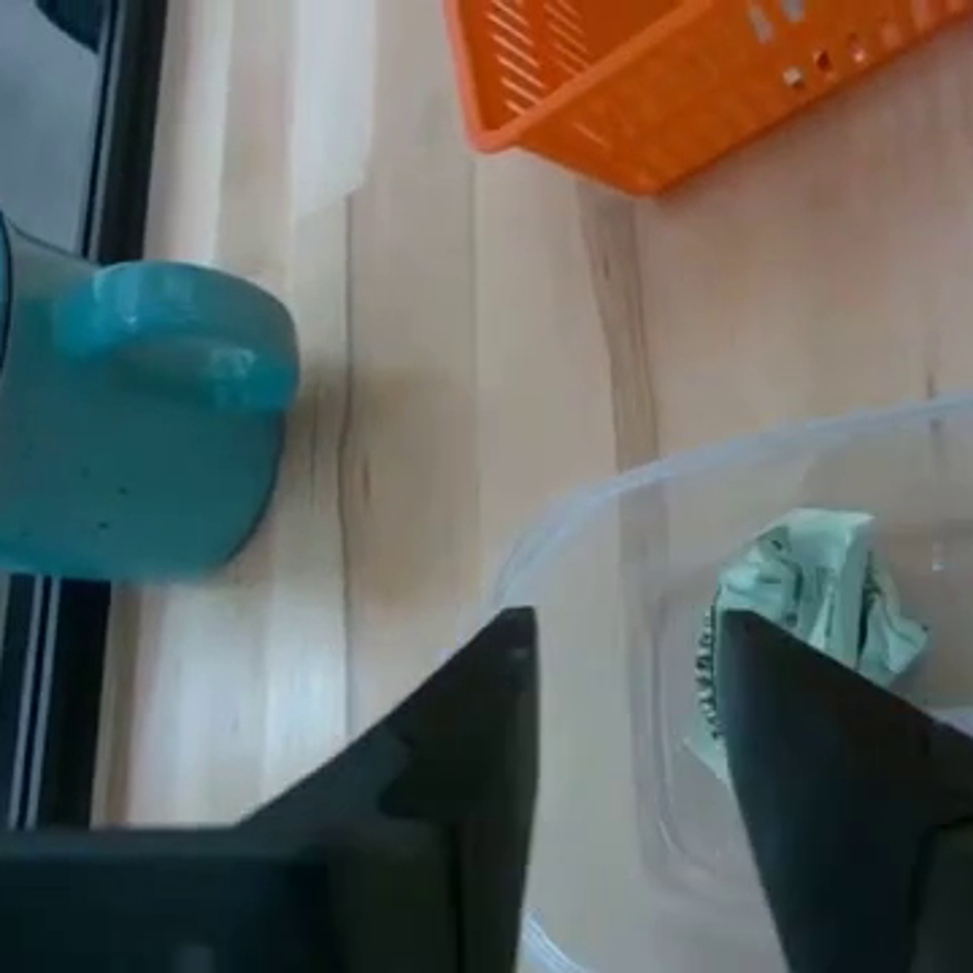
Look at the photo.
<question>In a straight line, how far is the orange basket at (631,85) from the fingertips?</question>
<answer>12.6 centimetres</answer>
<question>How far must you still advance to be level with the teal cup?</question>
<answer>12.9 centimetres</answer>
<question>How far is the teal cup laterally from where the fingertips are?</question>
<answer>Left: 13.9 centimetres</answer>
